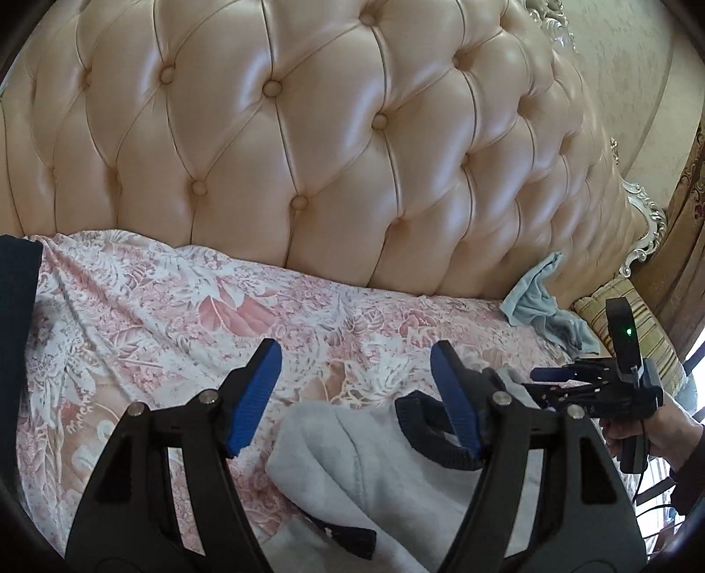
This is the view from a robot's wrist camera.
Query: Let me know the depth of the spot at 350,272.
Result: 0.377 m.
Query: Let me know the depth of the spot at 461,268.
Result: 0.418 m.
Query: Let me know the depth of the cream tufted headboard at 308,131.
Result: 0.261 m.
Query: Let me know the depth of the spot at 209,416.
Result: 0.067 m.
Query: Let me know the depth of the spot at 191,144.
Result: 0.234 m.
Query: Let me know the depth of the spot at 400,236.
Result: 0.360 m.
